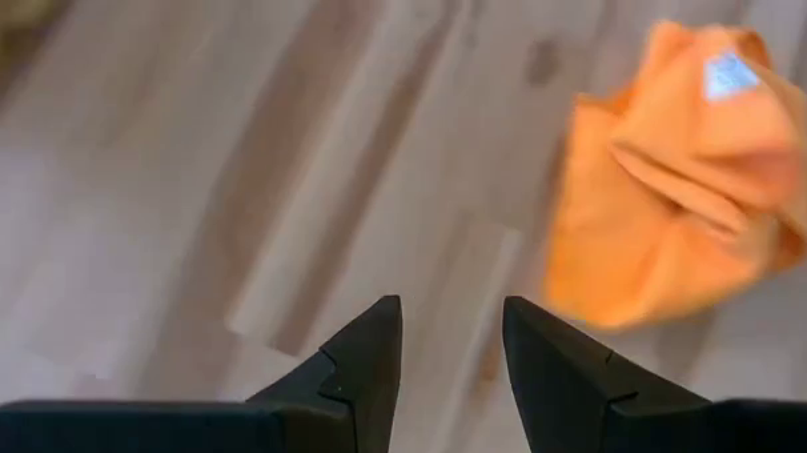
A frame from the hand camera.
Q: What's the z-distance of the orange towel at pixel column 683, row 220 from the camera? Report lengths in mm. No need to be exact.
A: 221 millimeters
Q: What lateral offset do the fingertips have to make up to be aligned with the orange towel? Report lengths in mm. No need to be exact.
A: 127 millimeters to the right
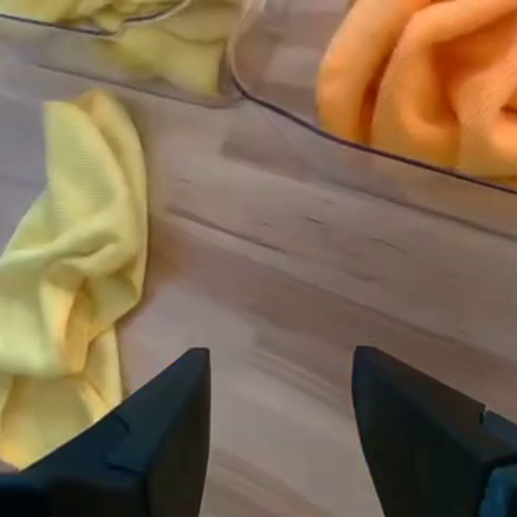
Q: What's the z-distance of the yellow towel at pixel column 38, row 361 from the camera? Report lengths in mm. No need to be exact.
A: 322 millimeters
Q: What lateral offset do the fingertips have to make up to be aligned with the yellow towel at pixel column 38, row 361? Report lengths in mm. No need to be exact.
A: 140 millimeters to the left
